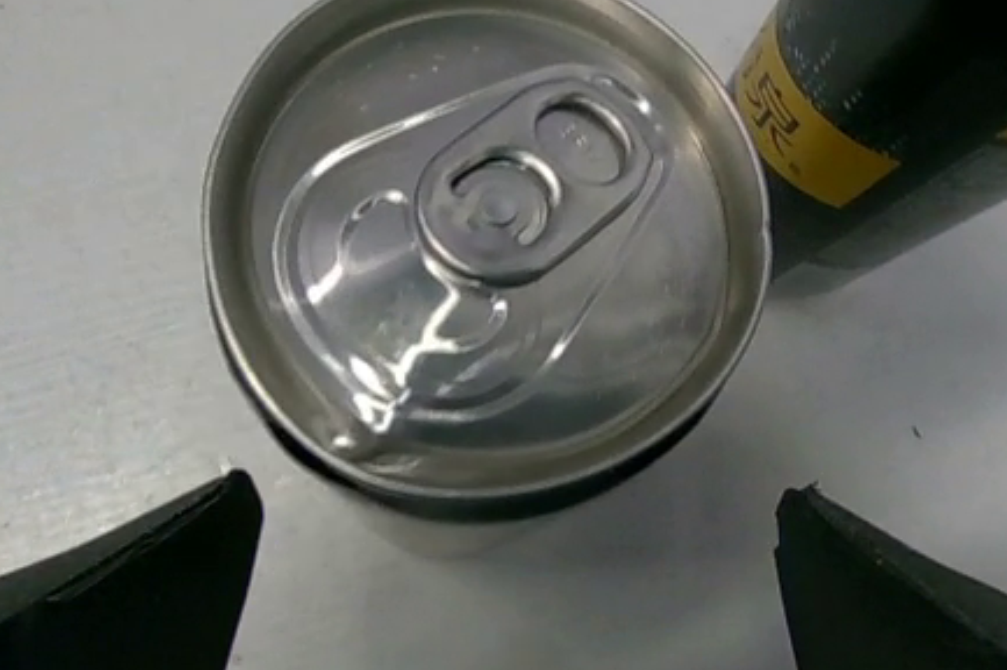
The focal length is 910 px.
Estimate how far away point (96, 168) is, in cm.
23.3
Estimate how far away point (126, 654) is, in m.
0.105
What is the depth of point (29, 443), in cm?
21.6
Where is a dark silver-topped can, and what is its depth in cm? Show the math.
Position in the image: (489, 245)
Opposite edges: (205, 238), (766, 238)
Size in pixels = 766 - 205 = 561 px
Real size ≈ 5.3 cm
Depth = focal length · real size / size in pixels = 910 · 5.3 / 561 = 8.6 cm
